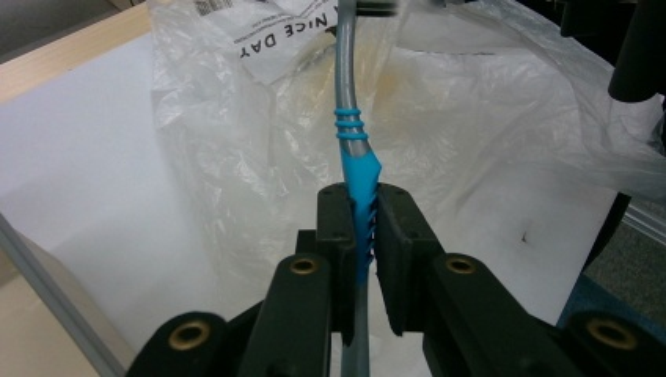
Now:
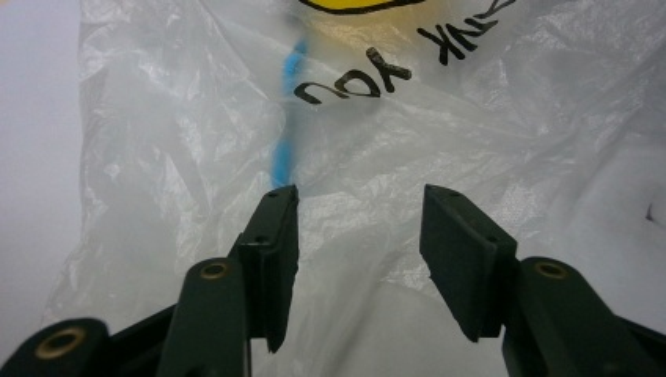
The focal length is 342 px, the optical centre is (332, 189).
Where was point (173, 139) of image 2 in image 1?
[229, 176]
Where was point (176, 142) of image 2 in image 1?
[231, 178]
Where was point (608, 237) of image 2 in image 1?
[501, 250]
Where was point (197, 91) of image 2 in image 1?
[243, 143]
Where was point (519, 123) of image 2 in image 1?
[455, 178]
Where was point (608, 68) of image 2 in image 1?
[510, 146]
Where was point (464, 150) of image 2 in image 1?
[420, 194]
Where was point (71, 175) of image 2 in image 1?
[157, 198]
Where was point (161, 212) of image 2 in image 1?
[225, 226]
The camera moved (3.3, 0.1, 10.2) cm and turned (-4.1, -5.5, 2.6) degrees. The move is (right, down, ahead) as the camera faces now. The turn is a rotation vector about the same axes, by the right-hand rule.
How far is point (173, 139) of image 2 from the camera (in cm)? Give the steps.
In image 1: (229, 176)
Lens distortion: small
Without the rotation = (229, 176) rotated by (4.1, 5.5, -2.6) degrees = (262, 156)
Parallax in x = 262 - 173 = 89 px
Pixels from centre = 262 - 332 = -70 px
Depth = (focal length × move right - pixels from centre × move ahead) / parallax = (342 × 3.3 - (-70) × 10.2) / 89 = (1128.6 - (-714)) / 89 = 1842.6 / 89 = 20.7 cm
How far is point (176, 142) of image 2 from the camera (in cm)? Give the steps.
In image 1: (231, 178)
Lens distortion: small
Without the rotation = (231, 178) rotated by (4.1, 5.5, -2.6) degrees = (265, 158)
Parallax in x = 265 - 176 = 89 px
Pixels from centre = 265 - 332 = -67 px
Depth = (focal length × move right - pixels from centre × move ahead) / parallax = (342 × 3.3 - (-67) × 10.2) / 89 = (1128.6 - (-683.4)) / 89 = 1812 / 89 = 20.4 cm
